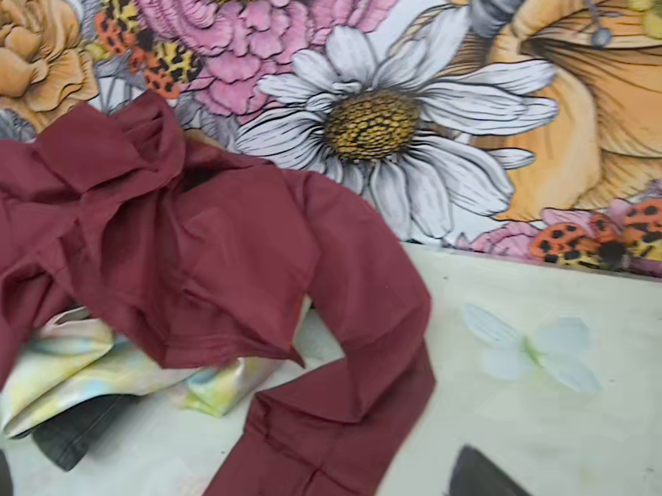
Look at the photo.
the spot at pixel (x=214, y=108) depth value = 0.537 m
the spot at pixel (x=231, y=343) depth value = 0.361 m
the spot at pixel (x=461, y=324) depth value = 0.470 m
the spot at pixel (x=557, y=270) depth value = 0.531 m
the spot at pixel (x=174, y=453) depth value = 0.352 m
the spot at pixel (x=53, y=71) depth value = 0.546 m
